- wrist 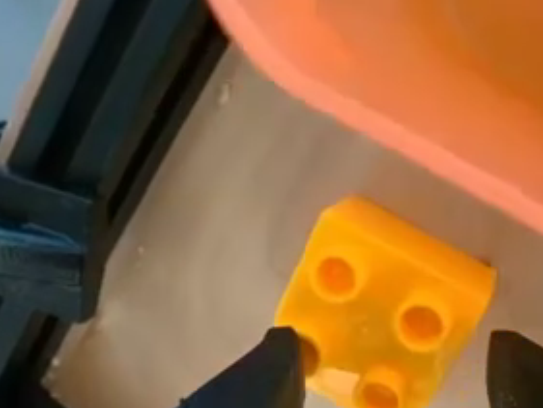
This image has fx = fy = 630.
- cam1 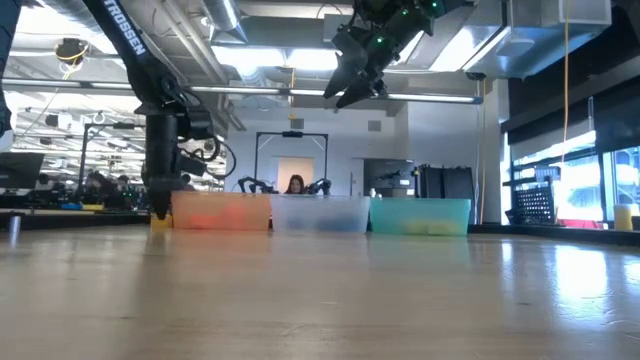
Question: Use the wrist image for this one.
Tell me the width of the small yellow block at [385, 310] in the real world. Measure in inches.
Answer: 1.2 inches

